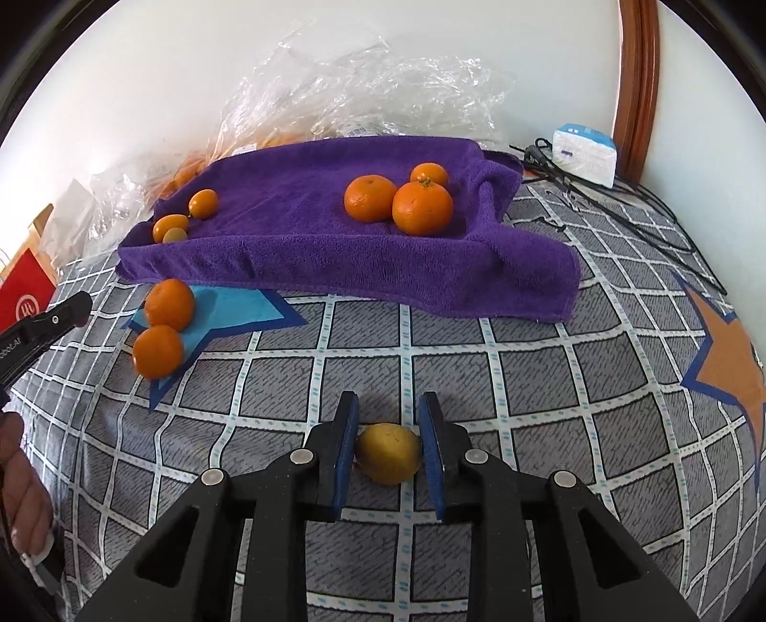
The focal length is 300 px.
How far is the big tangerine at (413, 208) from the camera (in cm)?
19.2
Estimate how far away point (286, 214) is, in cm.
23.3
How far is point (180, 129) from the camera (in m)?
0.36
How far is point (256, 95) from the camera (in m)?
0.31
